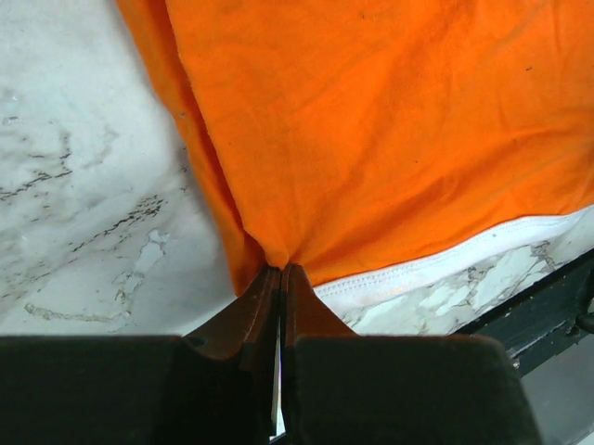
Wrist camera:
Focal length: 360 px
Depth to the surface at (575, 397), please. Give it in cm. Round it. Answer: around 49 cm
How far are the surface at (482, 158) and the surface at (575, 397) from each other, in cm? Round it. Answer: around 51 cm
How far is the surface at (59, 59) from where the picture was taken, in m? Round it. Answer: around 0.09 m
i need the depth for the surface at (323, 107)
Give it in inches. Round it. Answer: around 5 in
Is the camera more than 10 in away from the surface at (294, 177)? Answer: nope
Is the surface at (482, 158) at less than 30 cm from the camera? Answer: yep
